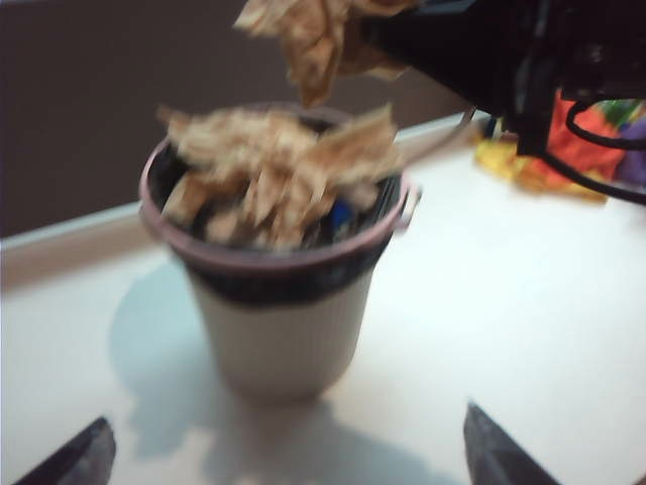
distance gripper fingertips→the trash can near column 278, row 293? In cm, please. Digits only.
27.3
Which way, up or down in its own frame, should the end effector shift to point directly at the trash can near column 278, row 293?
down
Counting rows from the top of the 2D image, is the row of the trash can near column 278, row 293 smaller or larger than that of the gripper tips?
smaller
